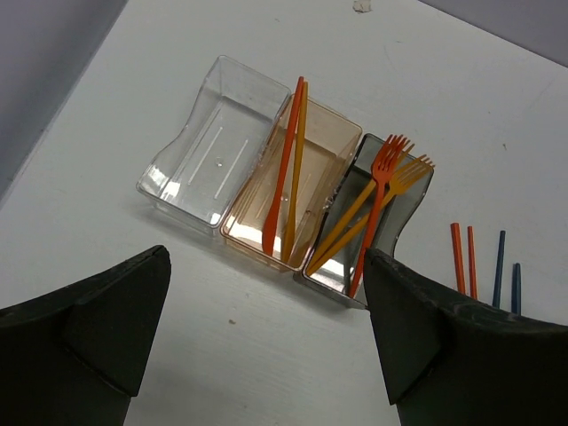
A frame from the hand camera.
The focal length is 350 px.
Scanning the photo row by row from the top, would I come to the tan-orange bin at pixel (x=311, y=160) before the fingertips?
Yes.
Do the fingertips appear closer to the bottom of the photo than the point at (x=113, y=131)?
Yes.
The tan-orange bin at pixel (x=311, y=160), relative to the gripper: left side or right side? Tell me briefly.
My answer: right.
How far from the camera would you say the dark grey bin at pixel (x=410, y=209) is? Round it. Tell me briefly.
It's about 35 centimetres away.
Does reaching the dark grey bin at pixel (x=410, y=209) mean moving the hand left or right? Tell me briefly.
Right, judging by the image.
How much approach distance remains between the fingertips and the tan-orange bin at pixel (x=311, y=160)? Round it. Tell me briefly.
22 centimetres in the pointing direction.
